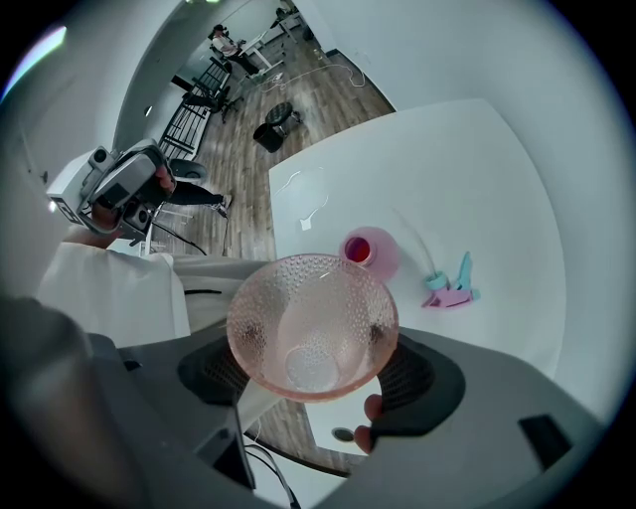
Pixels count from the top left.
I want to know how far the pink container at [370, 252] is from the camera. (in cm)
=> around 11.2cm
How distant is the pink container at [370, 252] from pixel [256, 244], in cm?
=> around 151.5cm
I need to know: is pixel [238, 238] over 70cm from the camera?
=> yes
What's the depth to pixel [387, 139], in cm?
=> around 25.2cm
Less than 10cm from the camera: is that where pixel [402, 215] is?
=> no
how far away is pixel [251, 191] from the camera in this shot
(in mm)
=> around 1595mm
